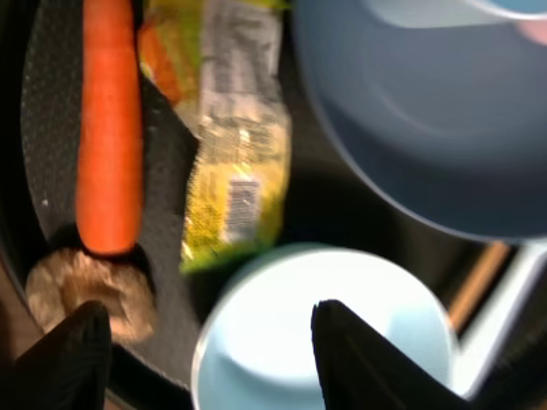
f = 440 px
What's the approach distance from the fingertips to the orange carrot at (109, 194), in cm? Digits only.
10.2
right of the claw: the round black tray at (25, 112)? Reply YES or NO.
NO
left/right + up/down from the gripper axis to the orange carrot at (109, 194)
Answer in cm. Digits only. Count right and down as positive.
(-4.6, 2.6)
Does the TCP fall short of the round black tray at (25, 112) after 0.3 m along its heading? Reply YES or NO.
NO
